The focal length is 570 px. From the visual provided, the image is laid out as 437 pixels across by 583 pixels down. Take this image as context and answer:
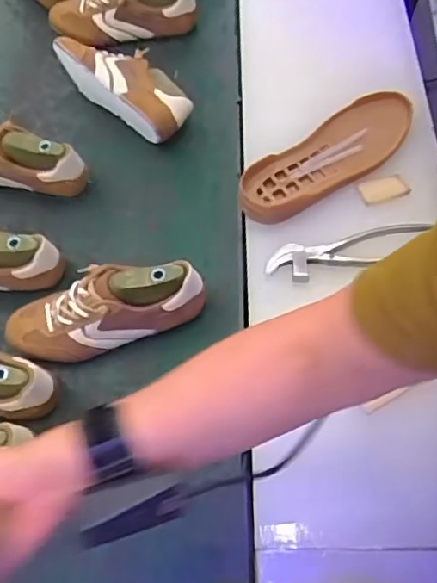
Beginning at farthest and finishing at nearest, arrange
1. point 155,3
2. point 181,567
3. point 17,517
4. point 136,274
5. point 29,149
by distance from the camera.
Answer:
1. point 155,3
2. point 29,149
3. point 136,274
4. point 181,567
5. point 17,517

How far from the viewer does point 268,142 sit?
1136 mm

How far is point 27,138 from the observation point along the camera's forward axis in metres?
0.750

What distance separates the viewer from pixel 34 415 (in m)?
0.645

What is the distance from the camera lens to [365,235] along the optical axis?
0.660 meters

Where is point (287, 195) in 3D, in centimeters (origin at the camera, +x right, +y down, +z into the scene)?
(8.4, -11.5, 68.5)

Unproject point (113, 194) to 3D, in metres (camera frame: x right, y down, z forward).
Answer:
(-0.146, -0.136, 0.791)

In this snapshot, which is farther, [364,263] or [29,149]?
[29,149]

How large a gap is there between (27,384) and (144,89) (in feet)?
1.419

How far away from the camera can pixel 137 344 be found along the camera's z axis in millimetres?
685

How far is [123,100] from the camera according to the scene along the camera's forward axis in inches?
31.16

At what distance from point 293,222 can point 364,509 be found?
32.5 centimetres

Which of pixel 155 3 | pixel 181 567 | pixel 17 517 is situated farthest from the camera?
pixel 155 3

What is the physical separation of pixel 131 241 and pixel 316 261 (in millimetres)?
260

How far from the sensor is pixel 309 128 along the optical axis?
1.131m

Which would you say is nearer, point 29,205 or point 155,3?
point 29,205

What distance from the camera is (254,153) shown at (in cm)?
114.5

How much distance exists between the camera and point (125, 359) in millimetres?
682

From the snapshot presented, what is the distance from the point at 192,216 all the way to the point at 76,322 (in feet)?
0.738

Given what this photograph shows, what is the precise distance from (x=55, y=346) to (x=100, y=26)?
553 millimetres

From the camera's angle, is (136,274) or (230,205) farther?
(230,205)

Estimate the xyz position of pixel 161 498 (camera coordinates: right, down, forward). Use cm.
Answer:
(-3.8, 13.6, 37.8)

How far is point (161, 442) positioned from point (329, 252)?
1.096 feet
